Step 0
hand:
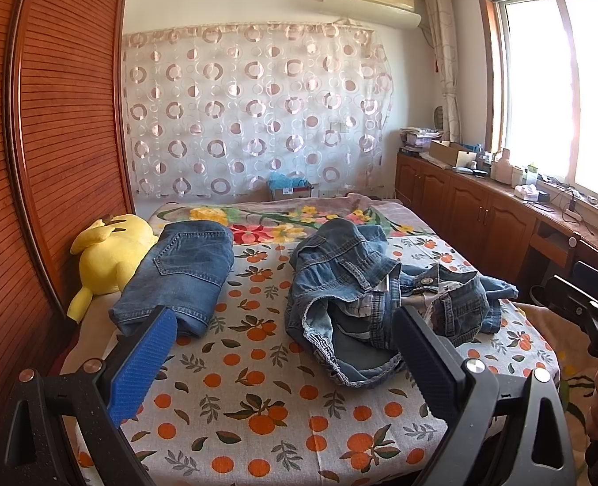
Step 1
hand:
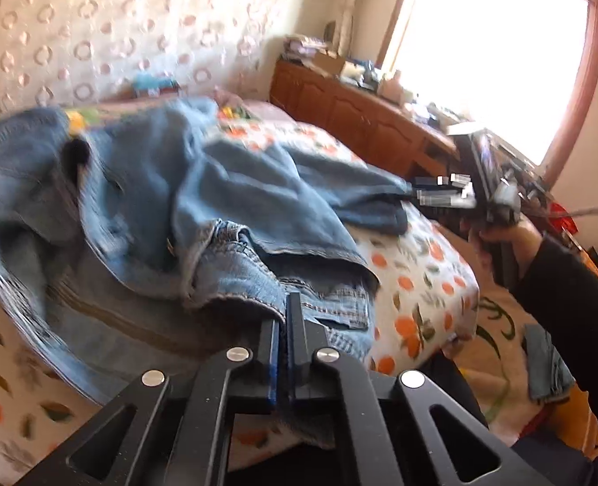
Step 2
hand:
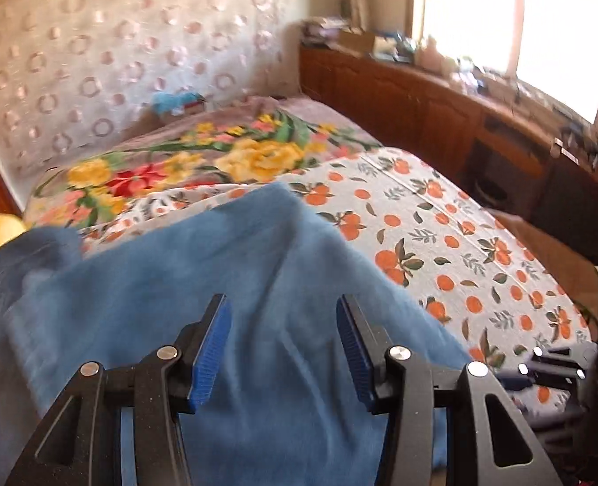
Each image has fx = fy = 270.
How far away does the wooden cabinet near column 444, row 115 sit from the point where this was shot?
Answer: ~3.7 ft
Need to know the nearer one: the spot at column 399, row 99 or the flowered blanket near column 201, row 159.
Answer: the flowered blanket near column 201, row 159
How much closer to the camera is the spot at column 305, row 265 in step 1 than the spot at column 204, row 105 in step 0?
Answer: 5.2 ft
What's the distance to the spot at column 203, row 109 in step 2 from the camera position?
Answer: ~4.9 ft
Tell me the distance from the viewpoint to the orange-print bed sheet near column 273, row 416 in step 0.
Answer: ~0.8 ft
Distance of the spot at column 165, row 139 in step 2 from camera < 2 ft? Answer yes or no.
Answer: no
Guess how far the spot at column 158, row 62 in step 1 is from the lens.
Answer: ~4.7 ft
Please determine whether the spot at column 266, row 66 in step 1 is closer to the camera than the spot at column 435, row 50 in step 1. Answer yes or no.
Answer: no
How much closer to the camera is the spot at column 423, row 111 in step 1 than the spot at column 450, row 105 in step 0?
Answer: 1.5 ft
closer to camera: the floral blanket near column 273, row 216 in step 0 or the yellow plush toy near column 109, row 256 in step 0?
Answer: the yellow plush toy
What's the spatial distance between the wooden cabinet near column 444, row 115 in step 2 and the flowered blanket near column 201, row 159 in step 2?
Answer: ~3.8 ft
